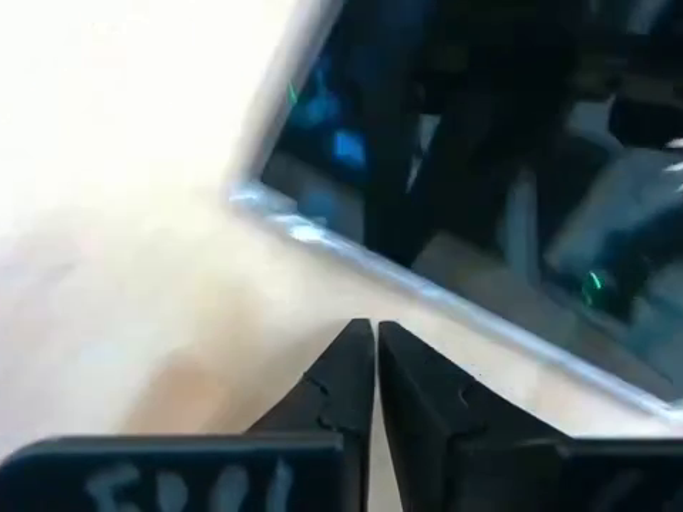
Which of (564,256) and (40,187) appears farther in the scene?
(564,256)

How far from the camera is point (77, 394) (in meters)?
0.094

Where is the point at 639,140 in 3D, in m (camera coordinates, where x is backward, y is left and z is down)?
(-0.121, -0.078, -0.030)

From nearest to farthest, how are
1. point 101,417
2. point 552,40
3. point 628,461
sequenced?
point 628,461, point 101,417, point 552,40

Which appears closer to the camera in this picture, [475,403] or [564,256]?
[475,403]

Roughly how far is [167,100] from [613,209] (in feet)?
0.384

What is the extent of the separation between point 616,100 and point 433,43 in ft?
0.165

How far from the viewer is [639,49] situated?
0.389 ft

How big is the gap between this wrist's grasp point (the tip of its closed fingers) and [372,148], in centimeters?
4.6

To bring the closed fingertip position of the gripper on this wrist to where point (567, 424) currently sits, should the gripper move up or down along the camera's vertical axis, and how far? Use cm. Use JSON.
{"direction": "down", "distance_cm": 2.6}

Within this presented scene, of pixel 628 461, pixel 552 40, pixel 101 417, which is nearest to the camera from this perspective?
pixel 628 461

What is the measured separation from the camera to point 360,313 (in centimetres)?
11.4

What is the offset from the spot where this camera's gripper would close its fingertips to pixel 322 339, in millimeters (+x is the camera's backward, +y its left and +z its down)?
(-2, 13, 0)

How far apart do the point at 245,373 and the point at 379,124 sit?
6.7 centimetres

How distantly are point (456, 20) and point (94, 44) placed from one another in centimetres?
8.7

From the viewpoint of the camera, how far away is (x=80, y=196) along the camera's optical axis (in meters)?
0.100

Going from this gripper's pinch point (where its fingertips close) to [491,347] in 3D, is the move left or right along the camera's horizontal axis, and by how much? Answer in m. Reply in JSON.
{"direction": "right", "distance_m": 0.031}

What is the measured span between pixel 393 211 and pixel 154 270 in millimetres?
58

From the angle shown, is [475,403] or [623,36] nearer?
[475,403]

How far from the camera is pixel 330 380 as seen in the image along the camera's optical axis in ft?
0.240

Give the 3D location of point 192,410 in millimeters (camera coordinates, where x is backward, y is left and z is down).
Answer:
(-101, 33, 34)

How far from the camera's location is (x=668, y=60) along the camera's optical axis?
119 millimetres

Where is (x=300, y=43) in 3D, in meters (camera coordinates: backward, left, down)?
(-0.112, 0.010, -0.052)

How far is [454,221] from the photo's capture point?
0.381 ft

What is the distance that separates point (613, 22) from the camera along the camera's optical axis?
0.119 metres

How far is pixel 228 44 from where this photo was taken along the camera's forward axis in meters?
0.116

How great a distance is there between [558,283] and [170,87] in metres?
0.110
